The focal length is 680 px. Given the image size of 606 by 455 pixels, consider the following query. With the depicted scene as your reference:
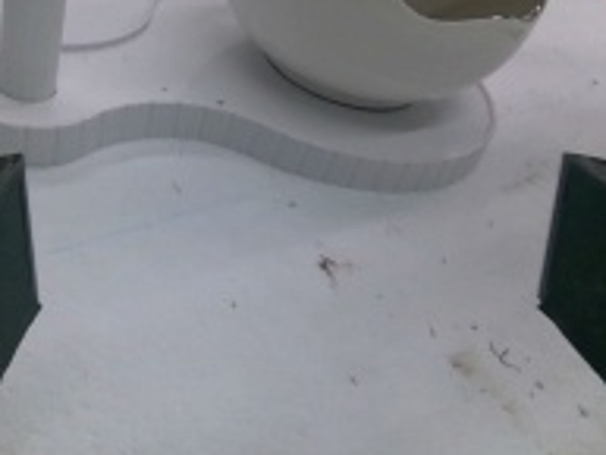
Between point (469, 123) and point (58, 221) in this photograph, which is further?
point (469, 123)

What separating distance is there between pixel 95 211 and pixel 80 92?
0.173 ft

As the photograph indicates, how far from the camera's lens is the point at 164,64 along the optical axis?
272 millimetres

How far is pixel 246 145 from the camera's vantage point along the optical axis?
0.864ft

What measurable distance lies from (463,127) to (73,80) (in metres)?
0.170

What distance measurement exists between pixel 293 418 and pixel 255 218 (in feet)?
0.257

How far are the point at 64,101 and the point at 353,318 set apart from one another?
124mm

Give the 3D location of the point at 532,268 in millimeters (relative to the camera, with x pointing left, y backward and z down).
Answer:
(-85, -269, 15)

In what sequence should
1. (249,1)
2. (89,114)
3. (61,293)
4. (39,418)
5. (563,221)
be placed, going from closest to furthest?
1. (563,221)
2. (39,418)
3. (61,293)
4. (89,114)
5. (249,1)

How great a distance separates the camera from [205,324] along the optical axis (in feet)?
0.643

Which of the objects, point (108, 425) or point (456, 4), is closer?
point (108, 425)

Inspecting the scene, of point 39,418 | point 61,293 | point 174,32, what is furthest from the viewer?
point 174,32

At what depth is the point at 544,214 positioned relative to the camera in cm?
30.1

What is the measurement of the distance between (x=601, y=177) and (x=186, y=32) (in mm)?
241

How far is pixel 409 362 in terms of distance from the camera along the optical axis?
212mm

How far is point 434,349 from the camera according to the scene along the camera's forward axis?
0.719 ft

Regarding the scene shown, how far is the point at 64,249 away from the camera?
0.198 meters

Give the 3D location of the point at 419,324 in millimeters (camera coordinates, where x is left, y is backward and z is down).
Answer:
(-36, -225, 31)

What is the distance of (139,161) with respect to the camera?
241mm

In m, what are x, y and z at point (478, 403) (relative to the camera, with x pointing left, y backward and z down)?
(-0.050, -0.208, 0.051)

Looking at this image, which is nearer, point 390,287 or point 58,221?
point 58,221

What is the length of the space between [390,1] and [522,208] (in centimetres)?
11.5

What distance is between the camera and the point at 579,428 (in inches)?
8.45
